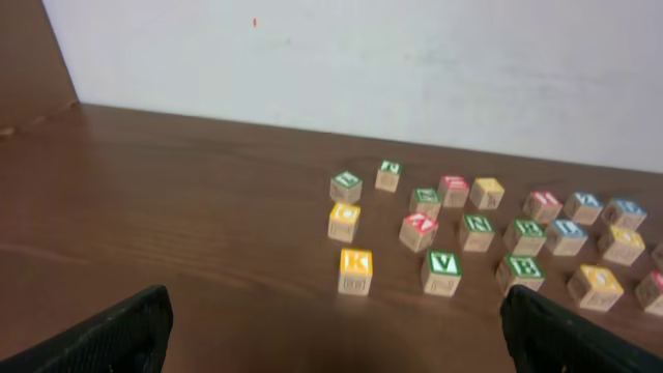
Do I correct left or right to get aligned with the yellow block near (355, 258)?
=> Right
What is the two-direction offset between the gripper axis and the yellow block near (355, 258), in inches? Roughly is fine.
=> Right 1 in, down 5 in
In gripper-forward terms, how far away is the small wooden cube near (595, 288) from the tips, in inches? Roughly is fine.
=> 7 in
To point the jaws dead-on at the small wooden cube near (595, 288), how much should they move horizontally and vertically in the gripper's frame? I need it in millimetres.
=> Right 251 mm, down 156 mm
